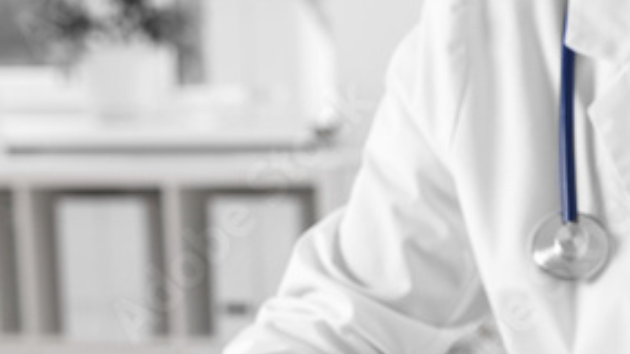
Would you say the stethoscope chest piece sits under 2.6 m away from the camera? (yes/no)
yes
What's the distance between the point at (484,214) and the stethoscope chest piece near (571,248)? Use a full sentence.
The segment joining the point at (484,214) and the stethoscope chest piece near (571,248) has a length of 0.07 m.
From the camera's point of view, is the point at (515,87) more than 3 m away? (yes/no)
no
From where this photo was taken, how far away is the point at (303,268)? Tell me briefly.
The depth of the point at (303,268) is 1.32 m.
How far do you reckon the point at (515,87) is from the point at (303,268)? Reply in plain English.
Straight-line distance, the point at (515,87) to the point at (303,268): 0.17 m.
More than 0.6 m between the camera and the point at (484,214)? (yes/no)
yes
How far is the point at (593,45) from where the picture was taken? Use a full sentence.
The point at (593,45) has a depth from the camera of 1.27 m.
